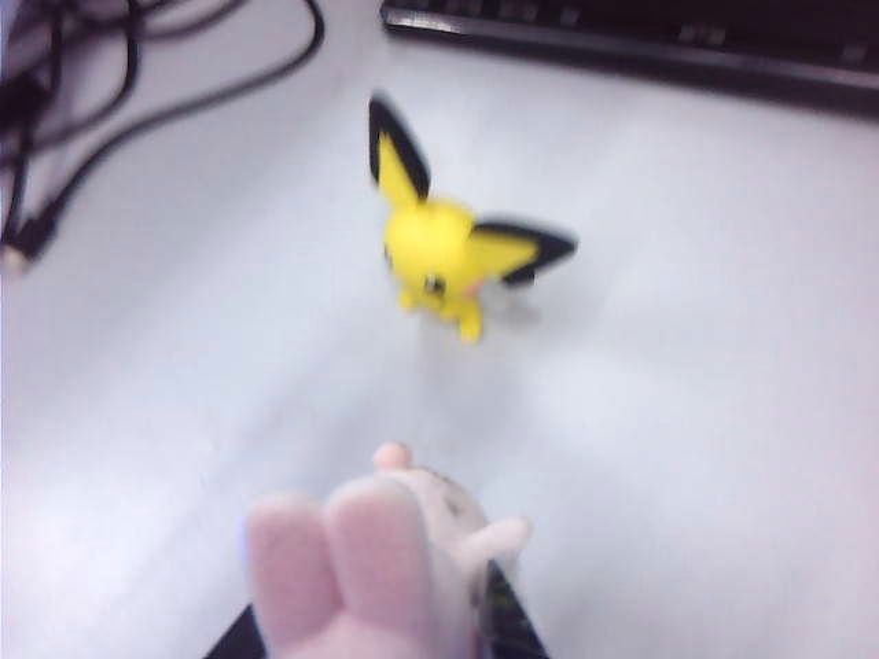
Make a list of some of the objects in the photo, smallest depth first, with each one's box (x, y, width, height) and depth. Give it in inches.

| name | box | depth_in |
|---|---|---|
| yellow pichu figurine | [369, 96, 206, 246] | 6.7 |
| black keyboard | [380, 0, 499, 103] | 8.4 |
| black cable | [7, 0, 317, 259] | 9.7 |
| black cable | [144, 0, 105, 41] | 11.8 |
| black cable | [0, 0, 141, 172] | 11.9 |

